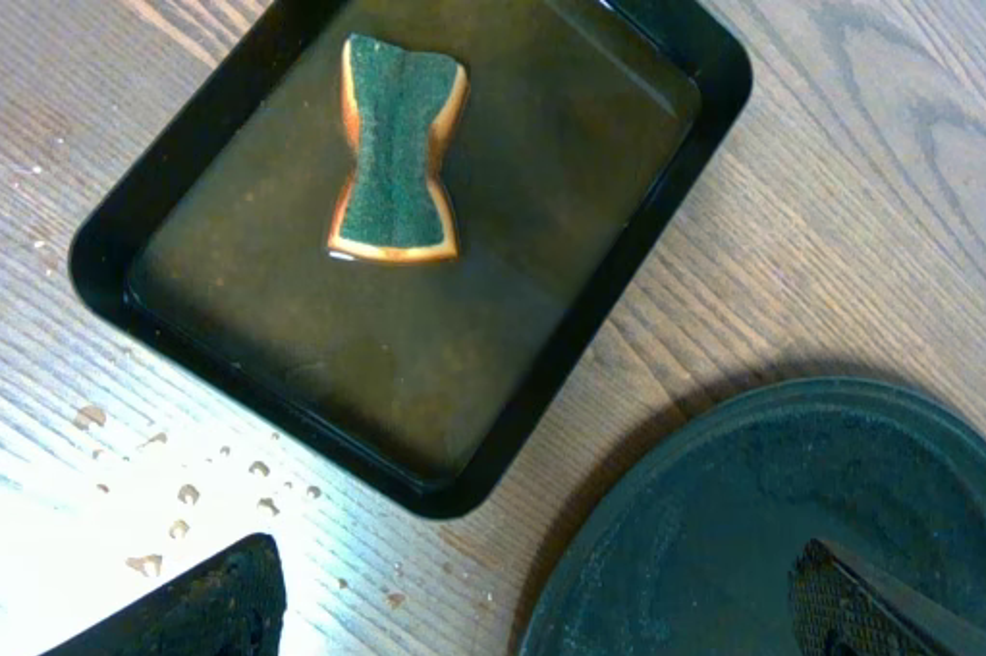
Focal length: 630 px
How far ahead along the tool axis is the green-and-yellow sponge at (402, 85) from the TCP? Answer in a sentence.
The green-and-yellow sponge lies ahead of the gripper tips, along the gripper axis, by 221 millimeters.
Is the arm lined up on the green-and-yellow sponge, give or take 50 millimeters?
No.
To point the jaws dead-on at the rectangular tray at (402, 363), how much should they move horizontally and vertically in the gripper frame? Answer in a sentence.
To line the gripper up with the rectangular tray at (402, 363) in its own frame, it should move 63 millimeters left and 64 millimeters down.
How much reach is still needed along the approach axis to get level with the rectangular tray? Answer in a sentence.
The forward offset of the rectangular tray from the gripper's fingertips along the tool axis is 190 millimeters.
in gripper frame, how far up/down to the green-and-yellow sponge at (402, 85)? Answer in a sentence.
The TCP, moving up or down in the end effector's frame to center on the green-and-yellow sponge at (402, 85), needs to go 55 millimeters up.
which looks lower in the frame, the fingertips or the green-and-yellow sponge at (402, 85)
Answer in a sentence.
In the frame, the fingertips appear lower than the green-and-yellow sponge at (402, 85).
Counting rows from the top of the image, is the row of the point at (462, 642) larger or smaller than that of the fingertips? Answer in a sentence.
The row number is larger for the point at (462, 642).
